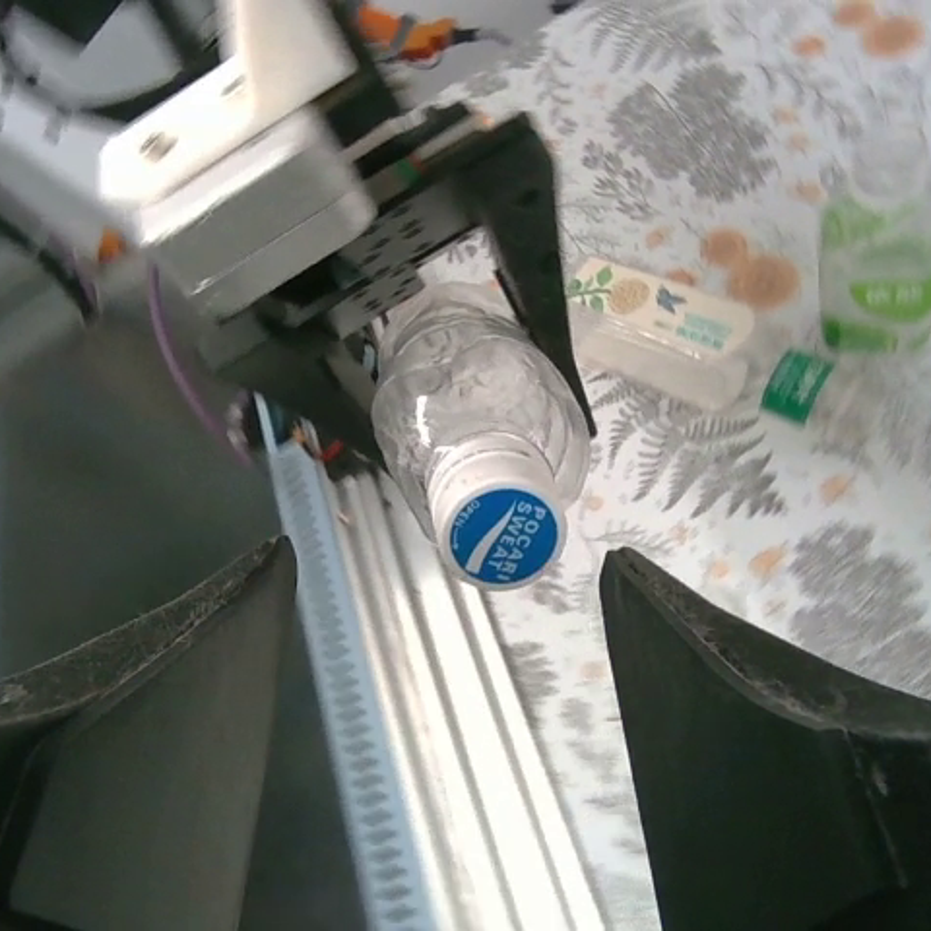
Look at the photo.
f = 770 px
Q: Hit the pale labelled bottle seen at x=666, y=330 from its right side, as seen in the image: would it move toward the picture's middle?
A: yes
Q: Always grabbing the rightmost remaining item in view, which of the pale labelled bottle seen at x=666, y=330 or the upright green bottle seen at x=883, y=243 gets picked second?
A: the pale labelled bottle
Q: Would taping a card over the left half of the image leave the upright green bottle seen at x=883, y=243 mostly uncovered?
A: yes
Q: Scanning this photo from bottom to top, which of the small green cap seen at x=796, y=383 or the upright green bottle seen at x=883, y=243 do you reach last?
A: the upright green bottle
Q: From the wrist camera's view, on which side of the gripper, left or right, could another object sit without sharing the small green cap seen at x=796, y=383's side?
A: left
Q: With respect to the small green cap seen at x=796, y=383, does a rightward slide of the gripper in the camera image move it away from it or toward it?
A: toward it
